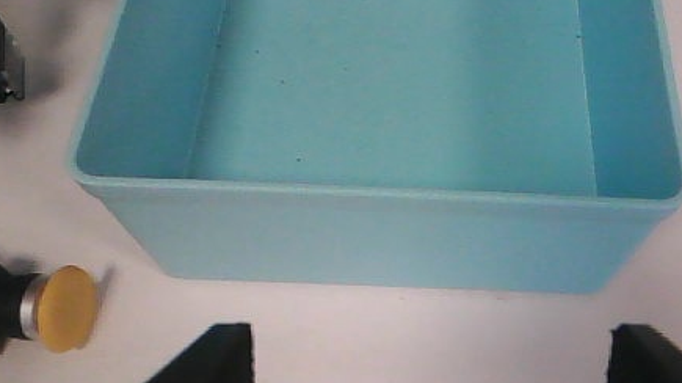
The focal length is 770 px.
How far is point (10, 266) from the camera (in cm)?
37.9
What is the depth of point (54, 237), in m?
0.388
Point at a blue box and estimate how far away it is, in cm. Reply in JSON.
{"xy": [388, 71], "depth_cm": 44.3}
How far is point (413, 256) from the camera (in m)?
0.344
